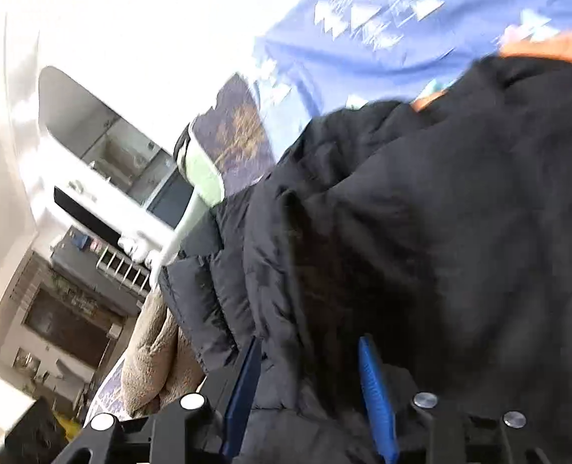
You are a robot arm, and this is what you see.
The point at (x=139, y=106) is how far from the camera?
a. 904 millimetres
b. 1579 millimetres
b
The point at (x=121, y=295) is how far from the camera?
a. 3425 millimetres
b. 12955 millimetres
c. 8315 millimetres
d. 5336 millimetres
a
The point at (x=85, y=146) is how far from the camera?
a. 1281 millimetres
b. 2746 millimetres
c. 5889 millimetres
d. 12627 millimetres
b
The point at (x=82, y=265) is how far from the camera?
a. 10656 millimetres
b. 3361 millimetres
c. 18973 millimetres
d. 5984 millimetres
b
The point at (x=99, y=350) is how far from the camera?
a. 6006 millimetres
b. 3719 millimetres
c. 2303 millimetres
b
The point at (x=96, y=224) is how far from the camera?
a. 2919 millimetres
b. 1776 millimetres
a
